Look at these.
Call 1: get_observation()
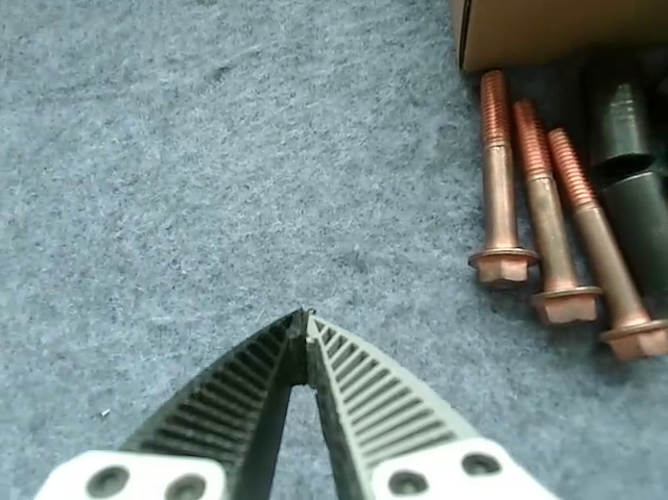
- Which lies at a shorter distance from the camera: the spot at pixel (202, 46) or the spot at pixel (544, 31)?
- The spot at pixel (544, 31) is nearer the lens.
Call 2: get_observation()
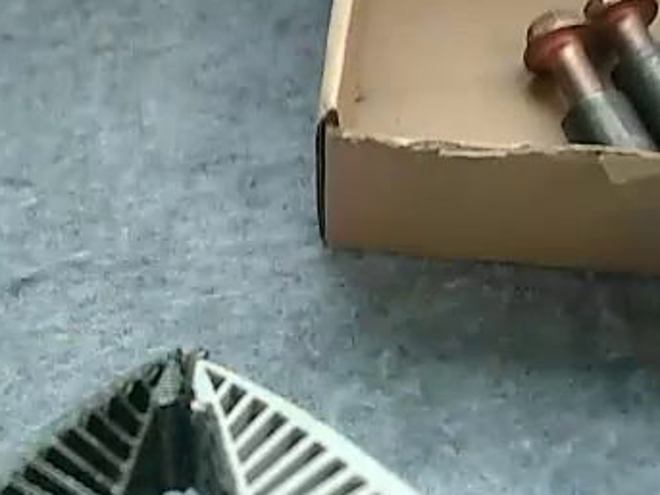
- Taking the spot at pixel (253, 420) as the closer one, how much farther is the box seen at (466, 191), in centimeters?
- Close to 7.6 centimeters.
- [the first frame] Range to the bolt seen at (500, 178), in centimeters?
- About 15.1 centimeters from the camera.
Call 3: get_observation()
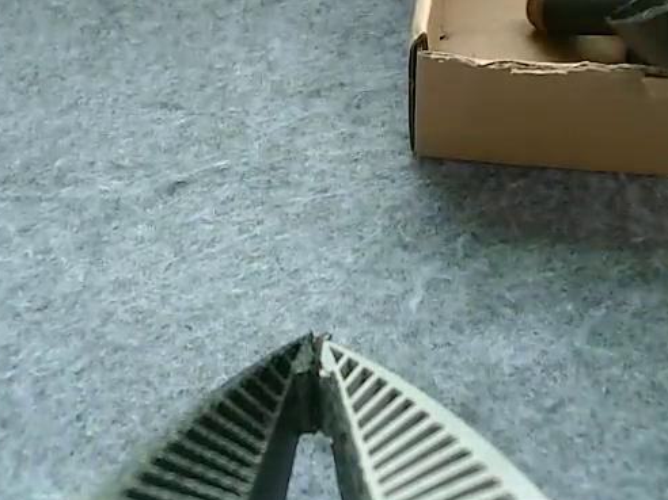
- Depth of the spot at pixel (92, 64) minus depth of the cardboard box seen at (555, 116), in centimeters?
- 7.1 centimeters, approximately.
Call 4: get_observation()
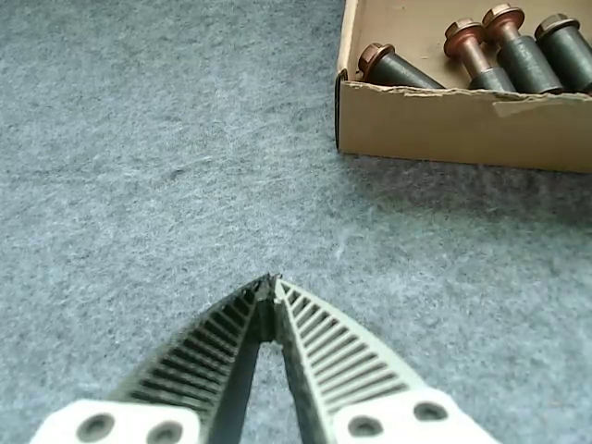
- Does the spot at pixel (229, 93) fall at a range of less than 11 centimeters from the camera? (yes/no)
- no
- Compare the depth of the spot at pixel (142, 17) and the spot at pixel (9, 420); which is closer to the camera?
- That would be the spot at pixel (9, 420).
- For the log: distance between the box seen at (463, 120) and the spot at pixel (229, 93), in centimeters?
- Straight line: 12.2 centimeters.
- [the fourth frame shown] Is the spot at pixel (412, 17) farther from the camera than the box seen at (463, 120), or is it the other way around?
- It would be the spot at pixel (412, 17).
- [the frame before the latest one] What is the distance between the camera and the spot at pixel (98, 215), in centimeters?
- Estimated at 20.7 centimeters.
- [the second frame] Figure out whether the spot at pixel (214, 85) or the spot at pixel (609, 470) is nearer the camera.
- The spot at pixel (609, 470), it seems.
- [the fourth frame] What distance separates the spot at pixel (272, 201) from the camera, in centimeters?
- The depth is 19.4 centimeters.
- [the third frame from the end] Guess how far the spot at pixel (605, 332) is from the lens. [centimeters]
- Roughly 21.2 centimeters from the viewpoint.
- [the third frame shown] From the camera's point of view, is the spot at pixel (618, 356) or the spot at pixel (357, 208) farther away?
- The more distant is the spot at pixel (357, 208).
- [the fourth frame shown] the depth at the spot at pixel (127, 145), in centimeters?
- 21.7 centimeters.
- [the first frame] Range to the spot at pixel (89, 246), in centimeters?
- Looks like 18.8 centimeters.
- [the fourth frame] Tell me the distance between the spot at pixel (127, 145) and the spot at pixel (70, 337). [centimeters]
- Close to 9.7 centimeters.
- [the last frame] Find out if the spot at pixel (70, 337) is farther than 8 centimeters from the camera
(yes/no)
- yes
